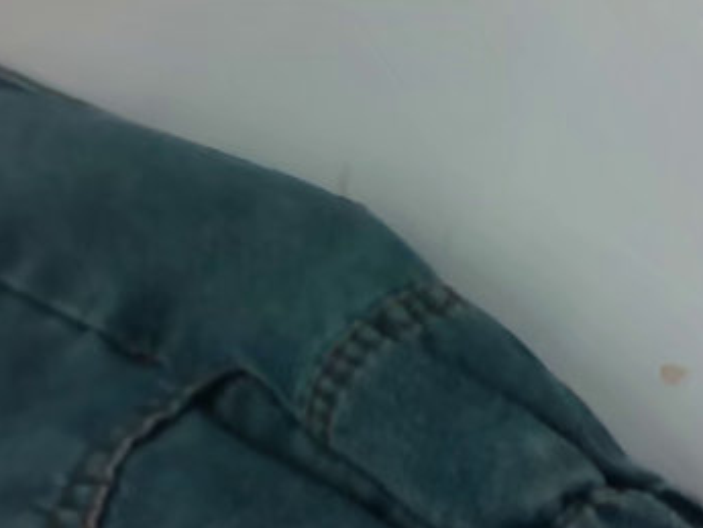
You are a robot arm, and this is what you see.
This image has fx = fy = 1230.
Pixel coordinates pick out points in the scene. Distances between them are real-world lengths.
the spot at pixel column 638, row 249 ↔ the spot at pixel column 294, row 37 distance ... 11.3 centimetres
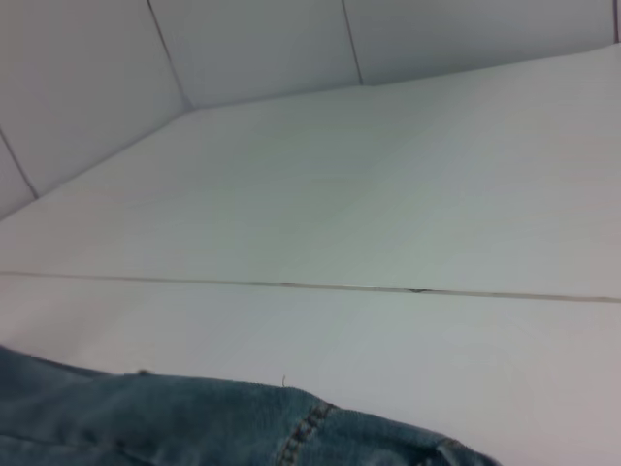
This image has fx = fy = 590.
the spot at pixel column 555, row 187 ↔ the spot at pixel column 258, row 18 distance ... 69.4 centimetres
